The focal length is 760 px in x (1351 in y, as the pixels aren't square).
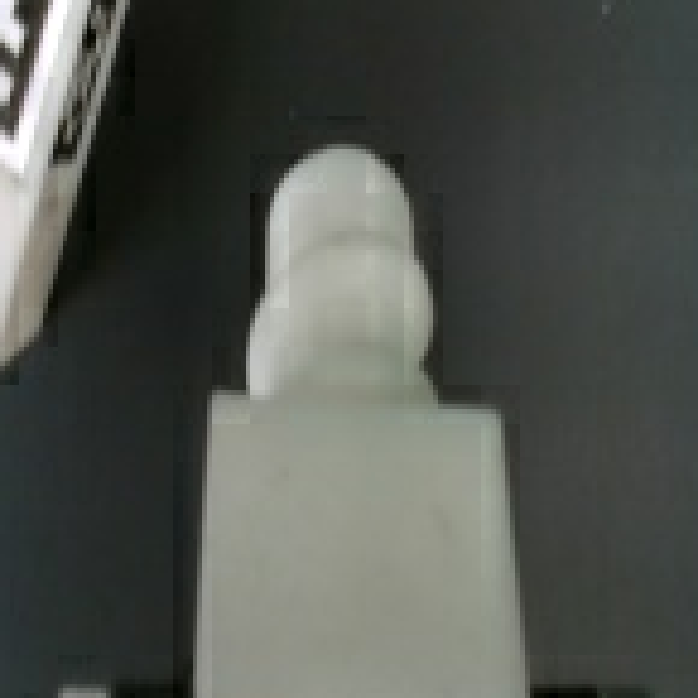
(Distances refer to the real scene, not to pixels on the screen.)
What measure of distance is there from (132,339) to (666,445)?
0.373ft

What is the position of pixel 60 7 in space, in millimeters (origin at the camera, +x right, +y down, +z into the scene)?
(-46, -30, 118)

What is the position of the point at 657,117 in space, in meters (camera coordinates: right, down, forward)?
(0.063, -0.027, 0.162)

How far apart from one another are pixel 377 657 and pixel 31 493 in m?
0.105

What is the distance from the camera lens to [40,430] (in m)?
0.150

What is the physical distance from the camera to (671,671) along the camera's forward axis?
0.570 ft

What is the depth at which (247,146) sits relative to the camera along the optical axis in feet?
0.497

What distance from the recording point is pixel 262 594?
0.071m

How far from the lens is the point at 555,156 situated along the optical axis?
16.0cm

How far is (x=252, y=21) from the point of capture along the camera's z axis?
0.491 feet

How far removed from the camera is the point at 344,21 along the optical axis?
0.498 feet

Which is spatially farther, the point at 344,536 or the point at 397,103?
the point at 397,103

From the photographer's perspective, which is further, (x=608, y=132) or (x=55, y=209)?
(x=608, y=132)

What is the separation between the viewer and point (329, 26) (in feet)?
0.497

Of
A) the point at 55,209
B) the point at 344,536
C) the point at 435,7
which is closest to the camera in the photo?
the point at 344,536

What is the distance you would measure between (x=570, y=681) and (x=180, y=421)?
0.297 ft

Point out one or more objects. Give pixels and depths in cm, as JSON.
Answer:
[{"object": "leg", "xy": [353, 531], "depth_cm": 7.3}]
